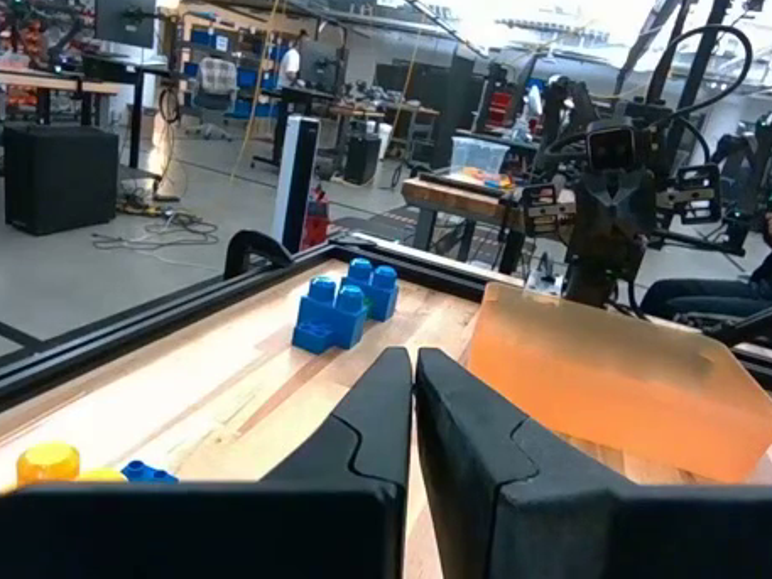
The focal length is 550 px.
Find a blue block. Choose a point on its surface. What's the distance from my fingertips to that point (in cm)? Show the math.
Where the fingertips would meet: at (417, 375), depth ≈ 11.0 cm
Blue block: at (375, 281), depth ≈ 61.6 cm
Ahead = object depth - fingertip depth = 61.6 - 11.0 = 50.6 cm
Right of the fingertips ≈ 0.0 cm
Down from the fingertips ≈ -1.8 cm
Distance = √(ahead² + right² + down²) = √(50.6² + 0.0² + (-1.8)²) = 50.6 cm
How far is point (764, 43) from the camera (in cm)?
417.7
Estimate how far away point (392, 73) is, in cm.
518.1
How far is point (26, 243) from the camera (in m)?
3.072
